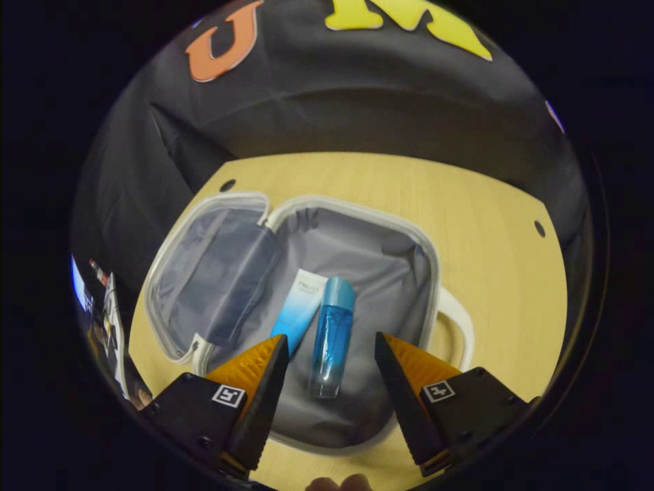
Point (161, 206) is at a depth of 58.5 cm.
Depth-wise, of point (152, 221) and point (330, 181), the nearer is point (330, 181).
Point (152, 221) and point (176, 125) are 41.1 cm apart.
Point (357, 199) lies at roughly 38.9 cm from the camera.
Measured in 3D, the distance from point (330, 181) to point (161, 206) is 56.8 cm.
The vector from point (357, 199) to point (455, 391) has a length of 36.6 cm.
